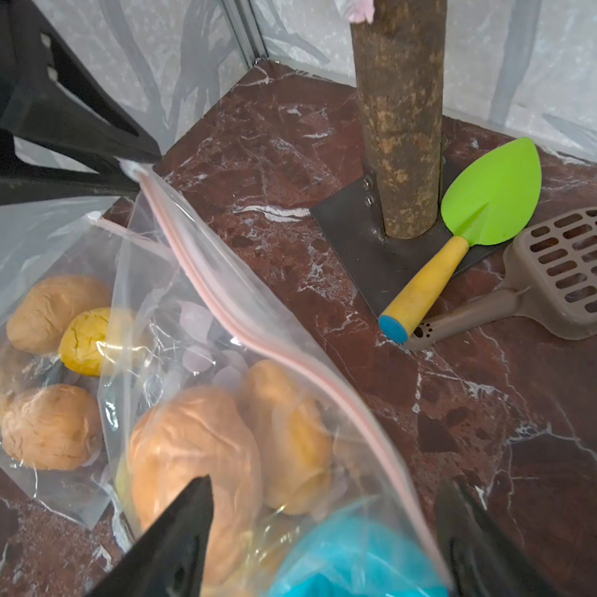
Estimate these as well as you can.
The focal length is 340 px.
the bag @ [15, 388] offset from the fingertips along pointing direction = 17.0 centimetres.
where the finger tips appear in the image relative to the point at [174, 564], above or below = Above.
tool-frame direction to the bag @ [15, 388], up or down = Down.
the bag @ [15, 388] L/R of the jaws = Left.
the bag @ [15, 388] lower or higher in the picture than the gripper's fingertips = Higher.
